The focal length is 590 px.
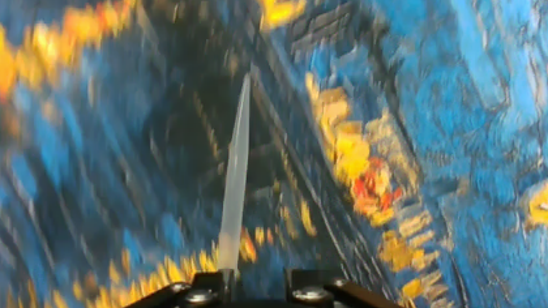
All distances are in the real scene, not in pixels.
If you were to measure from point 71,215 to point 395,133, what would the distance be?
0.17 m

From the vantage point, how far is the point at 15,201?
29.3cm

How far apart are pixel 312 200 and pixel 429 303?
0.09 meters

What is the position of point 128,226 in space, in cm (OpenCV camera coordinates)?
(-7.4, 3.6, 30.1)

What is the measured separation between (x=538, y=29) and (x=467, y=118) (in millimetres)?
54

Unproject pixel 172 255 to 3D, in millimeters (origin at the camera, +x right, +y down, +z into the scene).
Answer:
(-52, 52, 308)

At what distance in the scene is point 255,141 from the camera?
0.29 metres

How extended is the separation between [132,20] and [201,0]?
0.03 m

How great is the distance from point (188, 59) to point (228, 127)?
0.127 feet

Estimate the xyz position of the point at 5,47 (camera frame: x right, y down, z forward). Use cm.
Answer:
(-12.4, -4.9, 27.1)

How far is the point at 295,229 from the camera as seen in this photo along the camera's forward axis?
1.016 ft

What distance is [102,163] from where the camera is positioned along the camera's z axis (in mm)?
290

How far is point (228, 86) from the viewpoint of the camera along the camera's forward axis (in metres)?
0.28

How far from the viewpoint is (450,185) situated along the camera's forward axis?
308 millimetres

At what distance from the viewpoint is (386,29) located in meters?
0.28

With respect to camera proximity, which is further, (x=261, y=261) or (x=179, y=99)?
(x=261, y=261)

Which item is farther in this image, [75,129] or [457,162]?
[457,162]

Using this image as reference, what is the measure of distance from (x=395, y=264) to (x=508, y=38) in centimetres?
12.9

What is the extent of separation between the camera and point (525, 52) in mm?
292

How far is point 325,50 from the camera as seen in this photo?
28.4 cm
